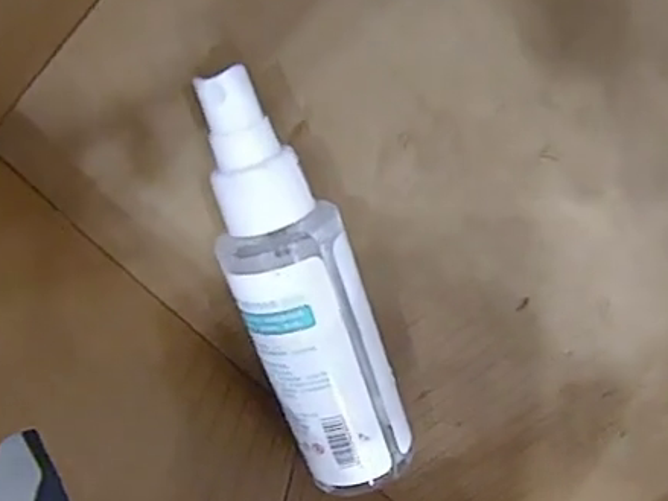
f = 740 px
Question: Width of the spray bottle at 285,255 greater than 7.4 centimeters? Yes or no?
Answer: No

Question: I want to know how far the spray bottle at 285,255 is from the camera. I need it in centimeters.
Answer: 21.5 centimeters

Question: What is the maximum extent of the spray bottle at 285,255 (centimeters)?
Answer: 13.8 centimeters

